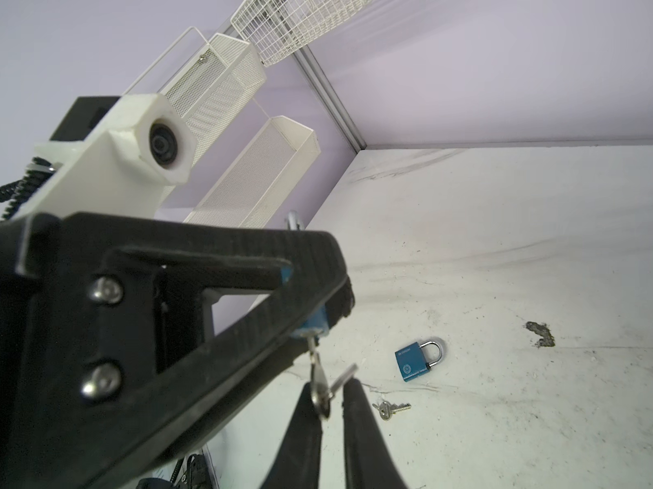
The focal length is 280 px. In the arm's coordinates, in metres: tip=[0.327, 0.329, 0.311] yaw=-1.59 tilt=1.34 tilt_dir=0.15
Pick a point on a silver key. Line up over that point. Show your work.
Silver key: pixel (387, 410)
Where the gripper would land: (326, 393)
Gap right in the image ≈ -0.108 m (measured parallel to the ground, though from here the point appears right of the landing spot)
Gap up in the image ≈ 0.083 m (measured parallel to the ground, though from here the point appears below the landing spot)
Image right, in the arm's axes = (cos(yaw), sin(yaw)) = (cos(-1.59), sin(-1.59)) = (-0.019, -1.000)
Image up, in the arm's axes = (-sin(yaw), cos(yaw)) = (1.000, -0.019)
Move = gap right · image right + gap up · image up = -0.108 · (-0.019, -1.000) + 0.083 · (1.000, -0.019) = (0.085, 0.106) m
Target = tip + move = (0.327, 0.329) + (0.085, 0.106) = (0.412, 0.435) m
Distance to move = √(0.085² + 0.106²) = 0.136 m
Lined up to begin with (within 0.02 m)? 0.136 ≥ 0.02, so no
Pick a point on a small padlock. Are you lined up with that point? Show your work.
Small padlock: pixel (412, 360)
Where the gripper would land: (326, 393)
Gap right in the image ≈ -0.057 m (measured parallel to the ground, though from here the point appears right of the landing spot)
Gap up in the image ≈ 0.125 m
Image right, in the arm's axes = (cos(yaw), sin(yaw)) = (cos(-1.59), sin(-1.59)) = (-0.019, -1.000)
Image up, in the arm's axes = (-sin(yaw), cos(yaw)) = (1.000, -0.019)
Move = gap right · image right + gap up · image up = -0.057 · (-0.019, -1.000) + 0.125 · (1.000, -0.019) = (0.126, 0.055) m
Target = tip + move = (0.327, 0.329) + (0.126, 0.055) = (0.453, 0.384) m
Distance to move = √(0.126² + 0.055²) = 0.137 m
Lined up (within 0.02 m)? 0.137 ≥ 0.02, so no
